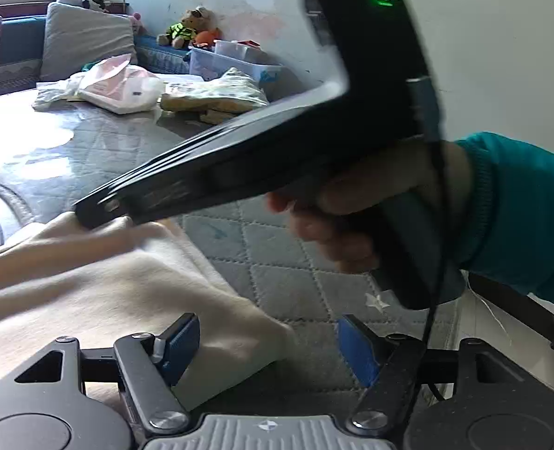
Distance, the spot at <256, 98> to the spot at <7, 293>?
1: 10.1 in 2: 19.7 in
2
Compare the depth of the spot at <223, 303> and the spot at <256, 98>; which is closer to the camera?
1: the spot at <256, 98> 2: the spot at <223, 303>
2
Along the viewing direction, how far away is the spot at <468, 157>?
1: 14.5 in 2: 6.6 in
2
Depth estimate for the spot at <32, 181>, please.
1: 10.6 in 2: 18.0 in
1
